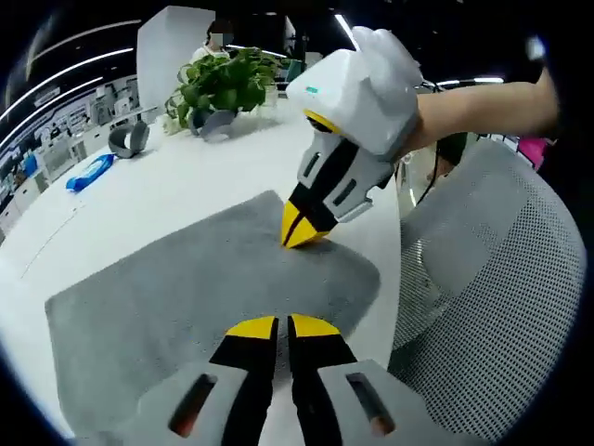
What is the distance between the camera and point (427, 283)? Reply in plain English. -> Looks like 6.9 in.
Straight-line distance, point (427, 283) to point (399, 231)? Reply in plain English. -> ~3.8 in
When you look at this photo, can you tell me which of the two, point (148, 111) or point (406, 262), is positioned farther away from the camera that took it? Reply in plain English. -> Point (148, 111) is deeper.
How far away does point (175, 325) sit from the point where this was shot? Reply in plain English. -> Depth: 5.2 in.
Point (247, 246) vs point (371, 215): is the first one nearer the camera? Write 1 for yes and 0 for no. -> 1
